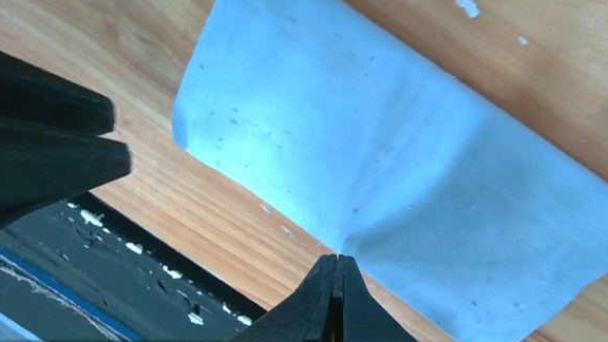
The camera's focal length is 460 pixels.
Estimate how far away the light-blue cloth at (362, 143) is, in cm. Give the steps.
Real size ≈ 13.6 cm
Edge pixels: (202, 32), (577, 292)
Size in pixels = √((577 − 202)² + (292 − 32)²) = 456 px
Depth = focal length × real size ÷ size in pixels = 460 × 13.6 ÷ 456 = 13.7 cm
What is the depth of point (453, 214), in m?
0.136
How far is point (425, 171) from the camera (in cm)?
13.1
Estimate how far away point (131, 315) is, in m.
0.225
